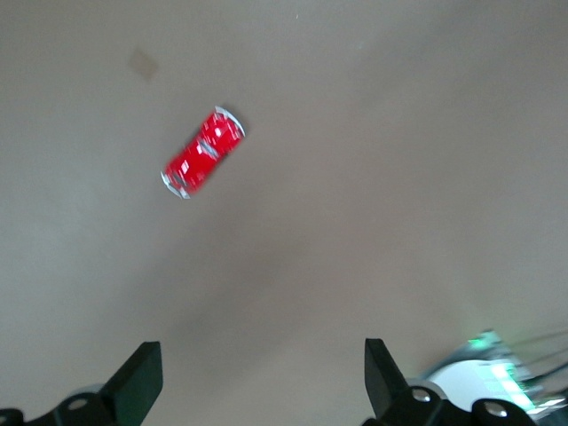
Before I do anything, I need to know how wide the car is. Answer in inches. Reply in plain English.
I'd say 1.7 inches.
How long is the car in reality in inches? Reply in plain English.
It comes to about 4.8 inches.
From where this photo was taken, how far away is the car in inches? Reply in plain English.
Its depth is about 16.5 inches.
